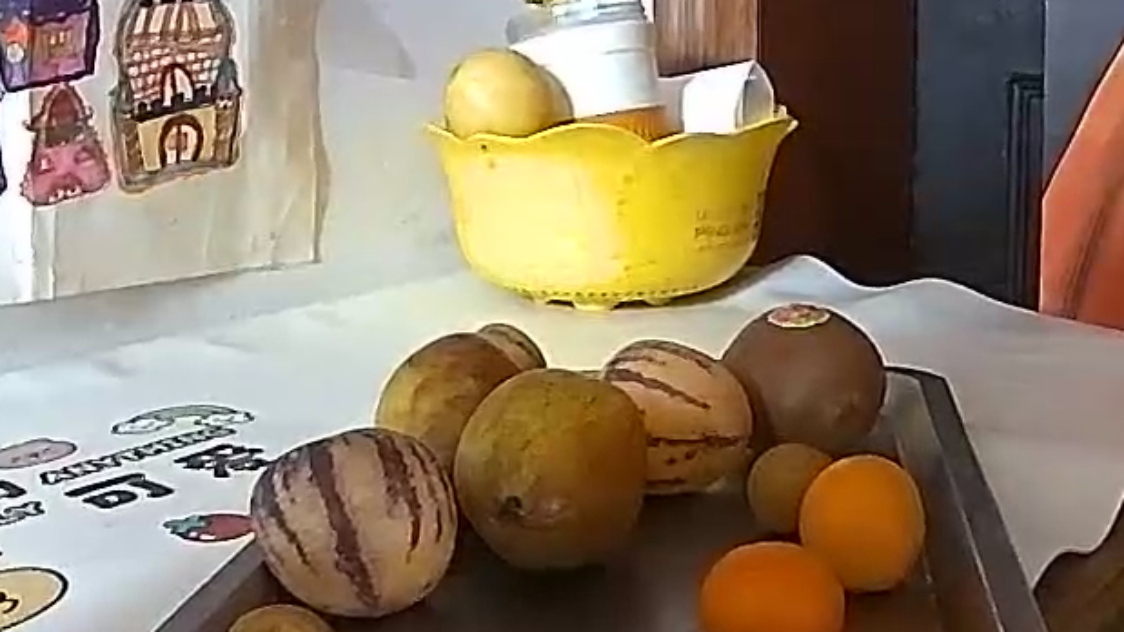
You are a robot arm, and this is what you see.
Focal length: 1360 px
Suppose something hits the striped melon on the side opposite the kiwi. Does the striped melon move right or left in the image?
right

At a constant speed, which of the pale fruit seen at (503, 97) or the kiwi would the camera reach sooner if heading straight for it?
the kiwi

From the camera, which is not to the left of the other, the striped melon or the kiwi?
the kiwi

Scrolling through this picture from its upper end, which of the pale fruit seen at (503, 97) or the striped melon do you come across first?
the pale fruit

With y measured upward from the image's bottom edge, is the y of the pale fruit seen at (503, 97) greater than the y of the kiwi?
yes

